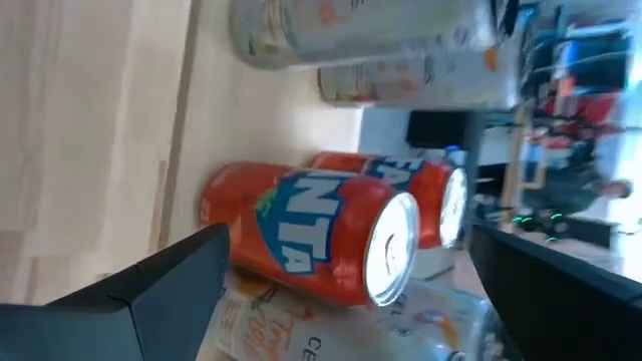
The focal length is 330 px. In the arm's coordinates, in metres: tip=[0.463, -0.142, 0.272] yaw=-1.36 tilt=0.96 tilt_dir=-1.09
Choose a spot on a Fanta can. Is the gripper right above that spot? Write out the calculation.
Fanta can: at (321, 236)
Going straight down, the gripper lands at: (75, 175)
Gap right in the image ~ 0.018 m
Gap up in the image ~ -0.011 m
Image right, in the arm's axes = (cos(yaw), sin(yaw)) = (cos(-1.36), sin(-1.36)) = (0.209, -0.978)
Image up, in the arm's axes = (-sin(yaw), cos(yaw)) = (0.978, 0.209)
Move = gap right * image right + gap up * image up = 0.018 * (0.209, -0.978) + (-0.011) * (0.978, 0.209) = (-0.007, -0.020) m
Goal = tip + move = (0.463, -0.142) + (-0.007, -0.020) = (0.456, -0.162) m
Length of the move = sqrt((-0.007)**2 + (-0.020)**2) = 0.021 m
Lined up (within 0.02 m)? 0.021 >= 0.02, so no
